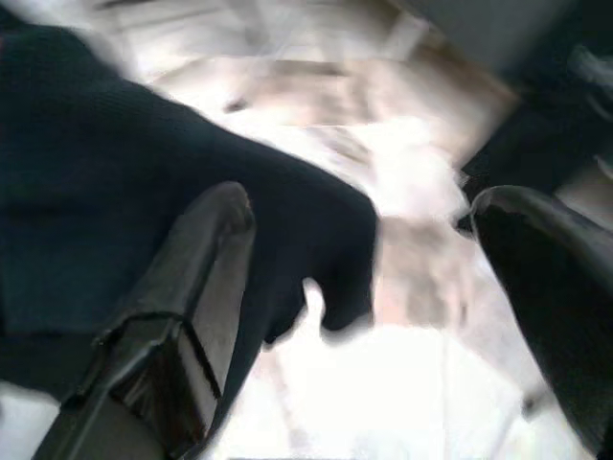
camera-nearest of the spot at (478,354) and the spot at (572,296)	the spot at (572,296)
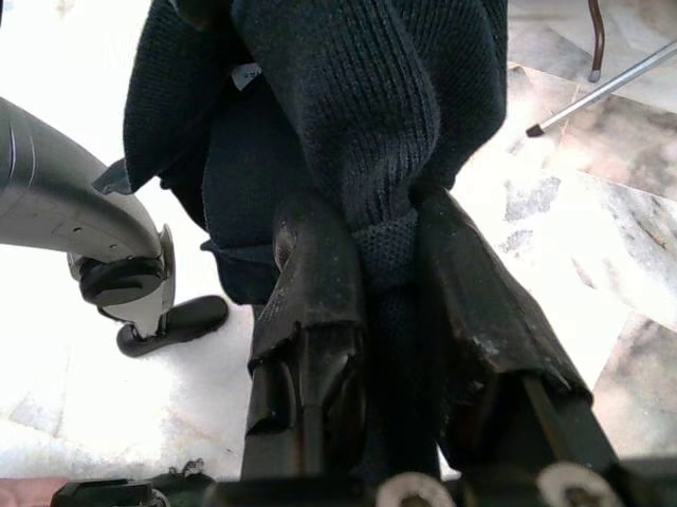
camera-nearest of the spot at (611,391) and the spot at (655,195)	the spot at (611,391)
